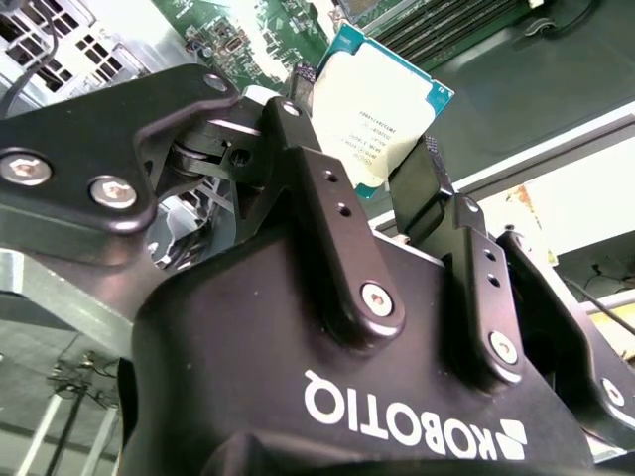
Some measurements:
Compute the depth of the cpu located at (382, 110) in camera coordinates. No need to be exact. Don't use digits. fourteen centimetres
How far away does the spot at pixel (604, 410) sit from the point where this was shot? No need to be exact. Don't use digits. seven centimetres
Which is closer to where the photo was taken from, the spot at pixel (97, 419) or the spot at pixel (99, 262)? the spot at pixel (99, 262)
